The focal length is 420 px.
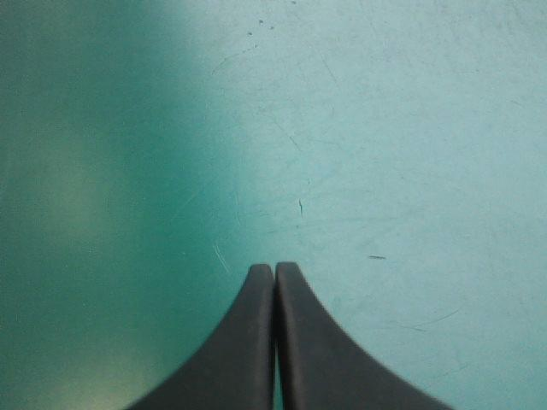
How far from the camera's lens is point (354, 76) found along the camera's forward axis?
0.273m

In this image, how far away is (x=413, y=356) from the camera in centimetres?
20.4

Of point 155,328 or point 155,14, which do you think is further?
point 155,14

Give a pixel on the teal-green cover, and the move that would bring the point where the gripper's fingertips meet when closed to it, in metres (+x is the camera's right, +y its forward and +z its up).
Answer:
(385,128), offset (0.068, 0.136, 0.065)

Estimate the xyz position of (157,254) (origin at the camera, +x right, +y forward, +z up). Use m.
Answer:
(-0.061, 0.230, -0.039)

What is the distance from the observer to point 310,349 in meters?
0.075

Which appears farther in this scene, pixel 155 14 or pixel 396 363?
pixel 155 14

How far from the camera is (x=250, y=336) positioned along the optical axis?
80 millimetres

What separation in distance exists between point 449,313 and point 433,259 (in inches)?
1.09

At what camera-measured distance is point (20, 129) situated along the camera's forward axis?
26.6 centimetres

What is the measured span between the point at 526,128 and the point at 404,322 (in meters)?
0.138

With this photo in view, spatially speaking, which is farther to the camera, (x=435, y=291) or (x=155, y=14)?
(x=155, y=14)

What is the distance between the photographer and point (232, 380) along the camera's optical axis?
0.066 meters

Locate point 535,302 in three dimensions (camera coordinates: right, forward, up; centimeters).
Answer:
(13.1, 21.1, -5.9)

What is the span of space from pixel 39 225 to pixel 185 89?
118mm

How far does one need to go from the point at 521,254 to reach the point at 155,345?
19.3cm

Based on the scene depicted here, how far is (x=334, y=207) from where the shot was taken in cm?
23.7

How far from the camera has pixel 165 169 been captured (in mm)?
251
